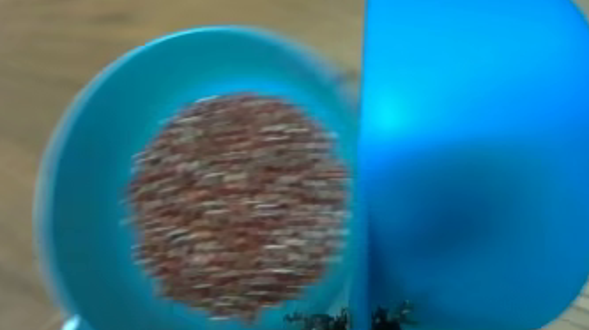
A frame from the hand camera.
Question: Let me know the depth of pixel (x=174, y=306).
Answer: About 321 mm.

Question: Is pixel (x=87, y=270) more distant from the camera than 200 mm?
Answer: Yes.

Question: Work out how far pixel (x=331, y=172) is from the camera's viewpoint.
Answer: About 316 mm.

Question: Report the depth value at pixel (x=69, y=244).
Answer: About 302 mm.

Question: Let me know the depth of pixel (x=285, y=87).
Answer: About 319 mm.

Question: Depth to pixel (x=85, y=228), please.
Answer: About 313 mm.

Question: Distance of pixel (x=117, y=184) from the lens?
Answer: About 332 mm.

